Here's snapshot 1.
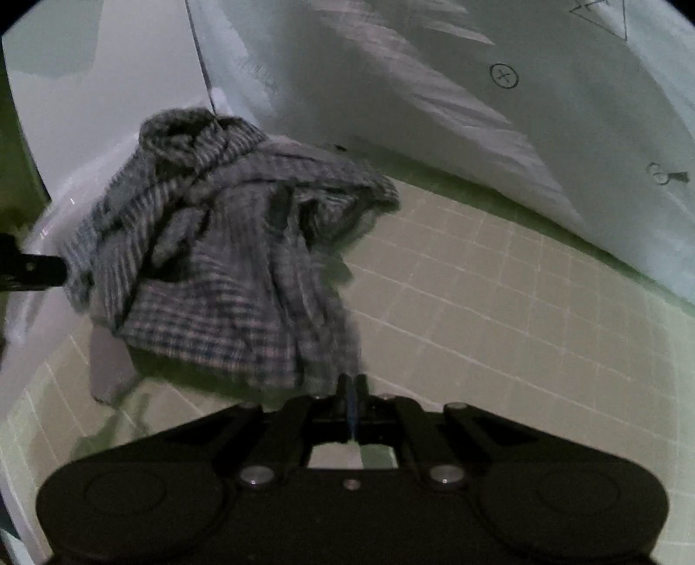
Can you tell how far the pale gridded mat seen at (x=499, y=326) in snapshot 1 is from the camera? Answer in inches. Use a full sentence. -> The estimated depth of the pale gridded mat seen at (x=499, y=326) in snapshot 1 from the camera is 9.7 in.
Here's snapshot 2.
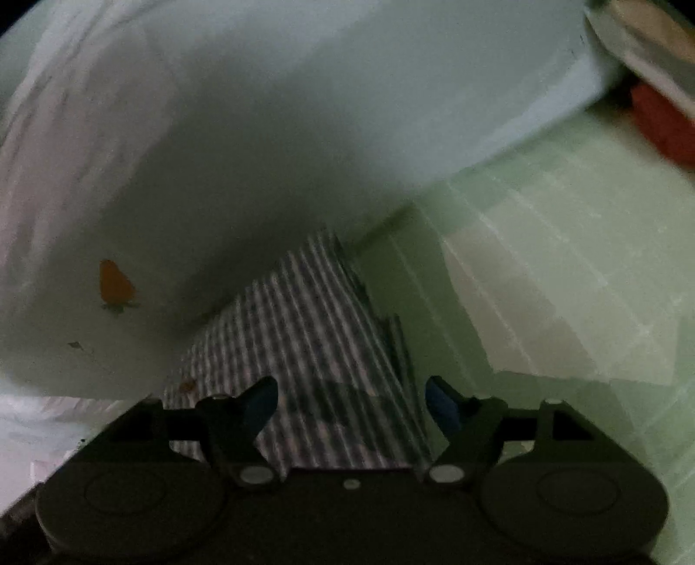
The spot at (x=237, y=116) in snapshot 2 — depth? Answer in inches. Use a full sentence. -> The spot at (x=237, y=116) in snapshot 2 appears at a camera distance of 5.8 in.
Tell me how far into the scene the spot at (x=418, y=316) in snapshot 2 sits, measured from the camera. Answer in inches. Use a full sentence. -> The spot at (x=418, y=316) in snapshot 2 has a depth from the camera of 9.6 in.
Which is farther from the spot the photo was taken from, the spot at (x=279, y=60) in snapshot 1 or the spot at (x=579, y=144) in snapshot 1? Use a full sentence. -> From the camera's viewpoint, the farther of the spot at (x=279, y=60) in snapshot 1 and the spot at (x=579, y=144) in snapshot 1 is the spot at (x=279, y=60) in snapshot 1.
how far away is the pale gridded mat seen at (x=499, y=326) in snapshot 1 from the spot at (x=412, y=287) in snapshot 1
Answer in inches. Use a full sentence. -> Taking depth into account, the spot at (x=412, y=287) in snapshot 1 and the pale gridded mat seen at (x=499, y=326) in snapshot 1 are 3.2 in apart.
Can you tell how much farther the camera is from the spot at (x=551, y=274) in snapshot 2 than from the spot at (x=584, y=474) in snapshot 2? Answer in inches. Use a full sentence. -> Depth-wise, the spot at (x=551, y=274) in snapshot 2 exceeds the spot at (x=584, y=474) in snapshot 2 by 6.1 in.
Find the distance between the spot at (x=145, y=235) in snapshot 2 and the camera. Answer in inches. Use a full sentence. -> Measured from the camera, the spot at (x=145, y=235) in snapshot 2 is 7.2 in away.
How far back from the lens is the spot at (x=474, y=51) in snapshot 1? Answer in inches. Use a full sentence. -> Measured from the camera, the spot at (x=474, y=51) in snapshot 1 is 9.6 in away.
